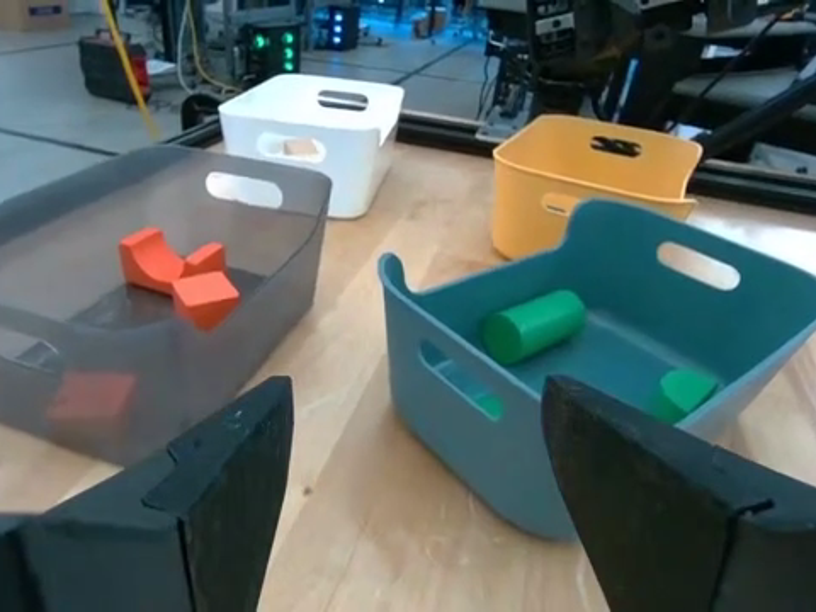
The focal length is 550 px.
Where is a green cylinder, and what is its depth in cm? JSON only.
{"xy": [536, 323], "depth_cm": 31.2}
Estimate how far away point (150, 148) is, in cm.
36.4
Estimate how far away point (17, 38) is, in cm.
483.9
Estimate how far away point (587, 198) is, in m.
0.368
